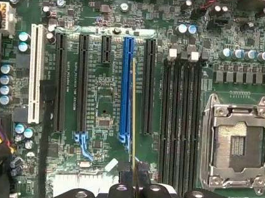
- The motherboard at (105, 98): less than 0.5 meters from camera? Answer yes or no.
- yes
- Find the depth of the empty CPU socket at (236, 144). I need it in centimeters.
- Around 25 centimeters.
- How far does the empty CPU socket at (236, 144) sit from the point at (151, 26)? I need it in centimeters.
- Best guess: 15 centimeters.
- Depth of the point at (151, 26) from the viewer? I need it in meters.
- It's 0.24 meters away.
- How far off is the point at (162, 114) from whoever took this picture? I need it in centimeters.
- Somewhere near 24 centimeters.
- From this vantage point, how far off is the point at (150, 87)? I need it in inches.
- The camera is 9 inches from the point at (150, 87).
